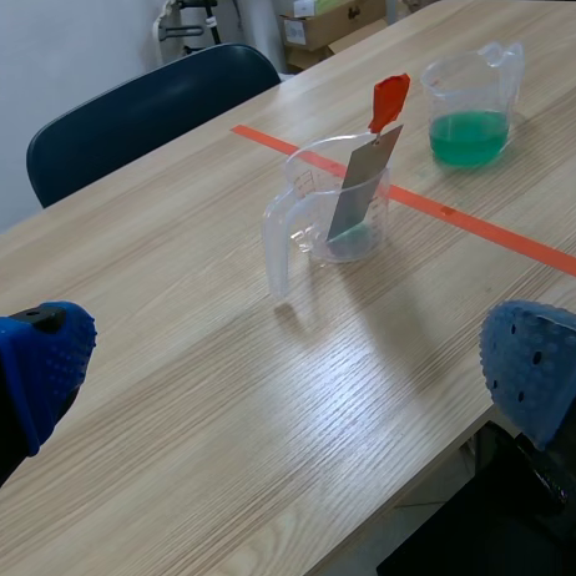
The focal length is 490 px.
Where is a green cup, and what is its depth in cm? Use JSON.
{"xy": [470, 120], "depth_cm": 47.0}
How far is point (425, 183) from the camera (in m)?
0.501
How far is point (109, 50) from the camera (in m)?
1.767
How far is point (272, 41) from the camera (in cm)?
230.5
